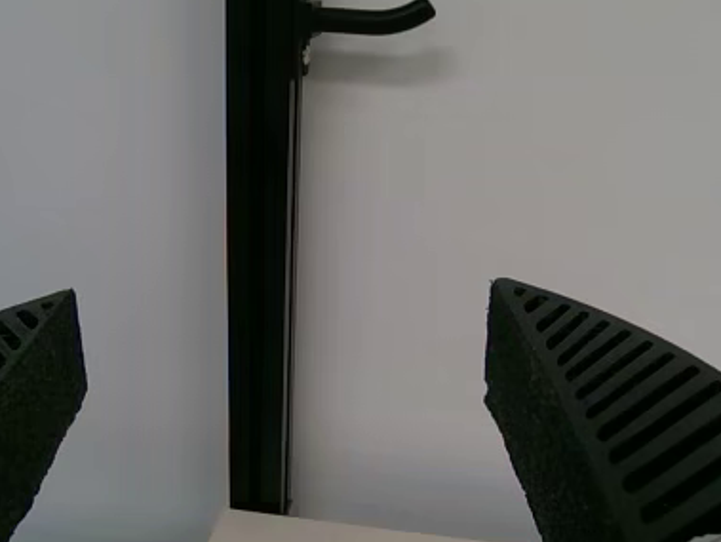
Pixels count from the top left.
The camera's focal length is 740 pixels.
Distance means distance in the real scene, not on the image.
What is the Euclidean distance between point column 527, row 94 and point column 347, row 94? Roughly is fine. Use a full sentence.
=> Point column 527, row 94 and point column 347, row 94 sit about 12 cm from each other.
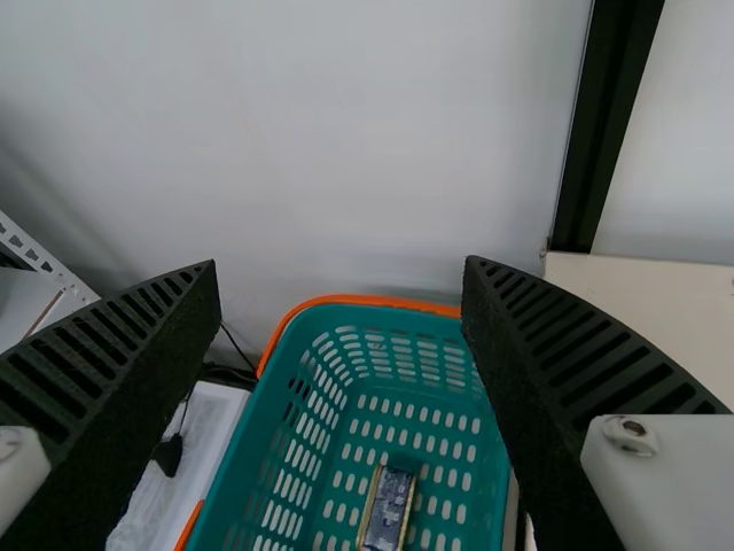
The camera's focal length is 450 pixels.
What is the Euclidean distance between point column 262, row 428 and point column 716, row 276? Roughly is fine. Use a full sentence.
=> Point column 262, row 428 and point column 716, row 276 sit about 47 cm from each other.
